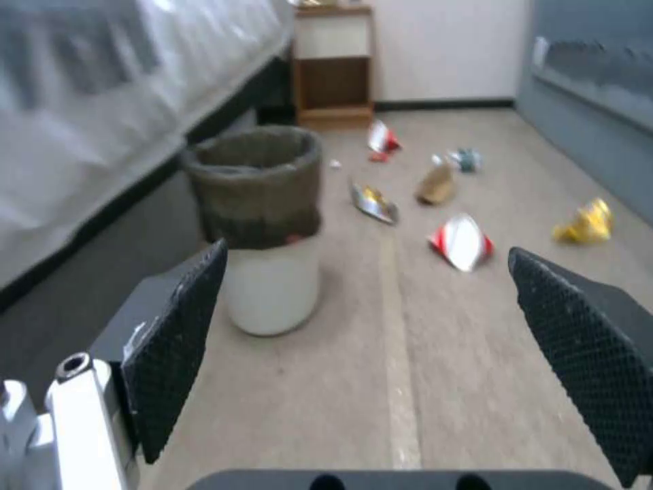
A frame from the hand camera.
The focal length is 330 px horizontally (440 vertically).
From the lens, the can at (262, 232) is about 54.6cm away.
From the lens, the spot at (544, 59) is about 141.6cm away.
From the lens, the spot at (71, 30) is about 45.3cm away.
